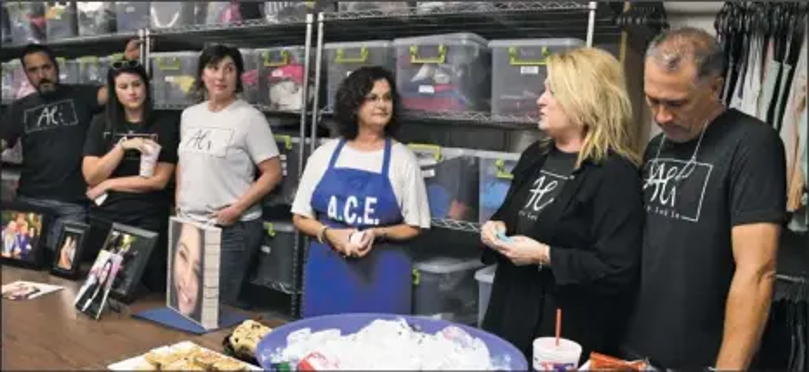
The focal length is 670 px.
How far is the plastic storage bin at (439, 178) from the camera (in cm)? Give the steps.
Edges: (437, 145), (437, 218)
Real size ≈ 30.2 cm
Size in the image = 218 - 145 = 73 px
Distance from the camera = focal length * real size / size in the image = 670 * 30.2 / 73 = 277.2 cm
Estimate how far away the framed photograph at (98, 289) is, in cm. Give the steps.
Edges: (115, 252), (84, 314)
Real size ≈ 18.8 cm
Size in the image = sqrt((115 - 84)^2 + (314 - 252)^2) = 69 px
Distance from the camera = focal length * real size / size in the image = 670 * 18.8 / 69 = 182.6 cm
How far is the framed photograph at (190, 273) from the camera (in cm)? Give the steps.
Edges: (195, 219), (192, 320)
Real size ≈ 26.2 cm
Size in the image = sqrt((195 - 192)^2 + (320 - 219)^2) = 101 px
Distance from the camera = focal length * real size / size in the image = 670 * 26.2 / 101 = 173.8 cm
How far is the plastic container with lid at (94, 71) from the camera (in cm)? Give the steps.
Edges: (79, 70), (107, 70)
Real size ≈ 17.2 cm
Size in the image = 107 - 79 = 28 px
Distance from the camera = focal length * real size / size in the image = 670 * 17.2 / 28 = 411.6 cm
